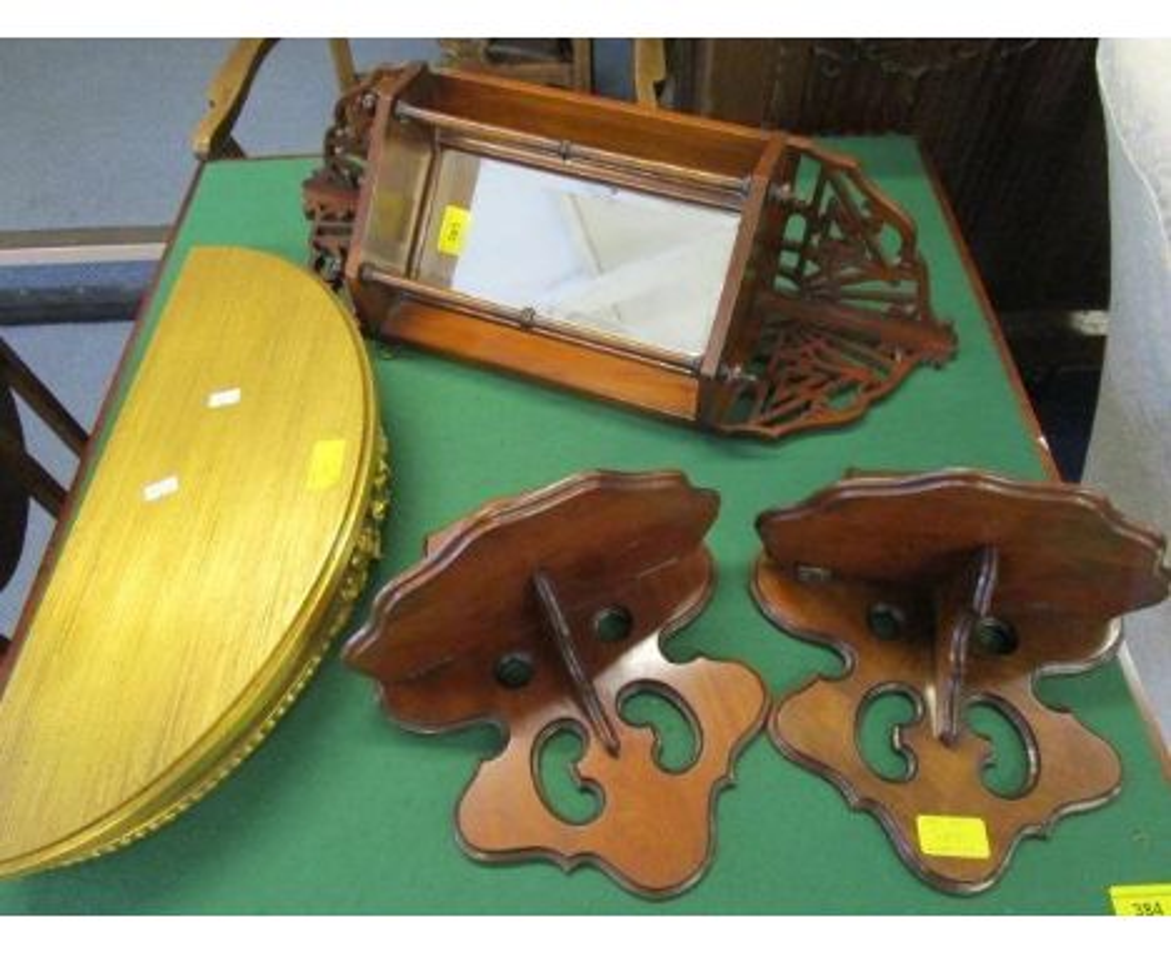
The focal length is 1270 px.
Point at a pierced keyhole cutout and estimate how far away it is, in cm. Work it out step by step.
Position in the image: (566, 777)
Endpoints: (554, 729), (579, 824)
Apparent size = √((579 - 554)² + (824 - 729)²) = 98 px
Actual size ≈ 7.7 cm
Depth = focal length × actual size / apparent size = 1270 × 7.7 / 98 = 99.8 cm
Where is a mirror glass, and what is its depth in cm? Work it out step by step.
Position in the image: (579, 251)
Endpoints: (431, 213), (721, 286)
Apparent size = √((721 - 431)² + (286 - 213)²) = 299 px
Actual size ≈ 28.2 cm
Depth = focal length × actual size / apparent size = 1270 × 28.2 / 299 = 119.8 cm
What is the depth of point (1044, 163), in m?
1.483
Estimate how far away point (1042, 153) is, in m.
1.471
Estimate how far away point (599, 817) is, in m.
0.964
